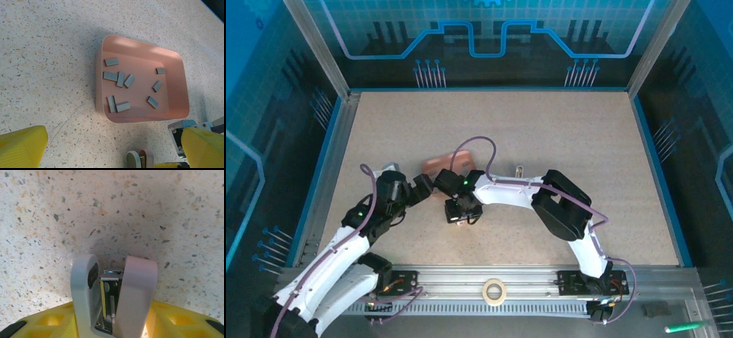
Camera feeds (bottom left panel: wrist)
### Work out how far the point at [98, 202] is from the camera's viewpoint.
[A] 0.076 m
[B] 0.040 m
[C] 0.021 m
[A]

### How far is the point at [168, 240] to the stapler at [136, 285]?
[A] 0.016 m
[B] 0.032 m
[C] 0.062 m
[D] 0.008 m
[B]

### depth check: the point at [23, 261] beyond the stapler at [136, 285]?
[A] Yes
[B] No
[A]

